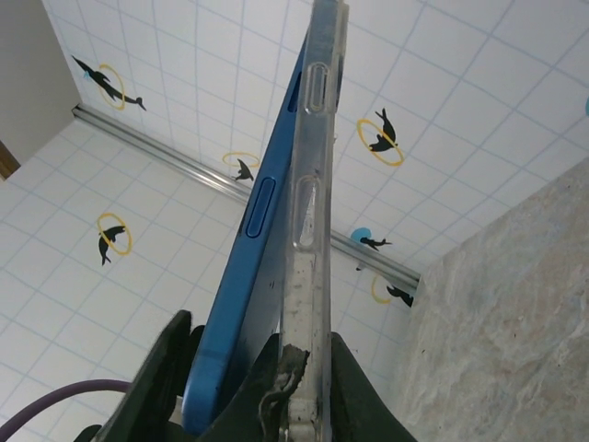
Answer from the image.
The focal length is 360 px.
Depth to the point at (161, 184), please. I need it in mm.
872 millimetres
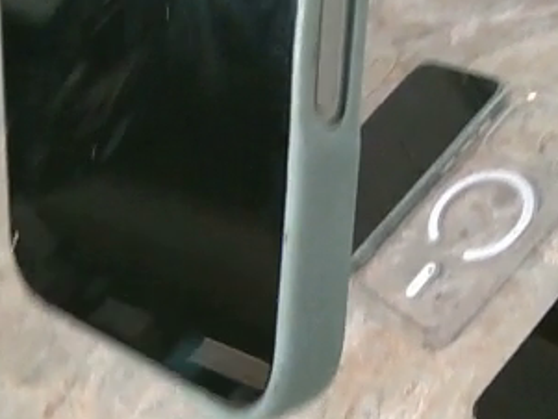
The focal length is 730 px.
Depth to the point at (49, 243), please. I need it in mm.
133 millimetres
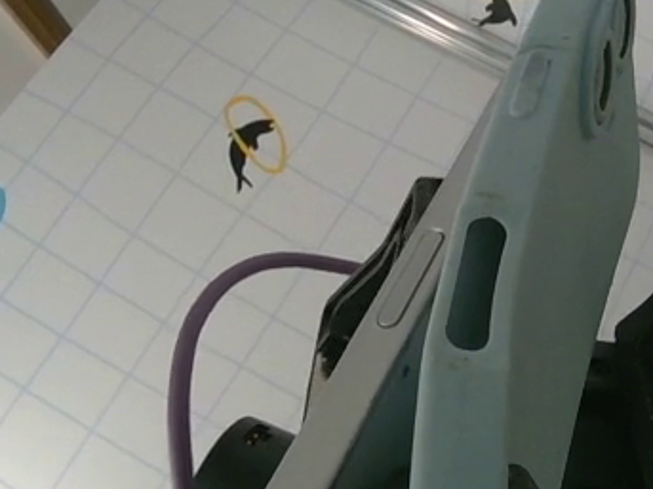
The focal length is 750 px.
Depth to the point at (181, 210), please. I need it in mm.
887 millimetres
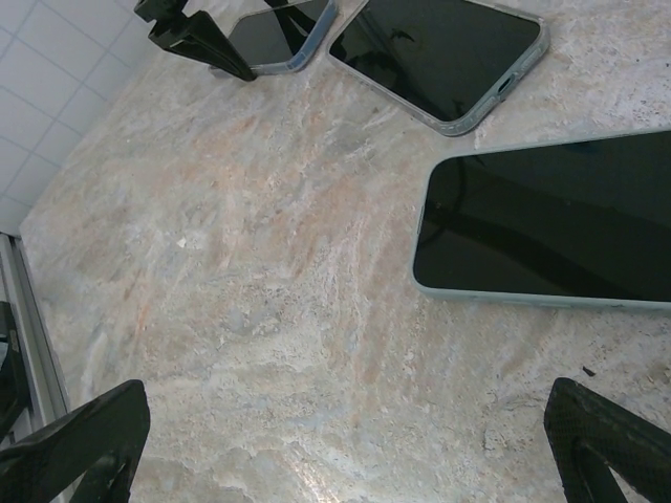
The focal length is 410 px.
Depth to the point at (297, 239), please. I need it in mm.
262 millimetres
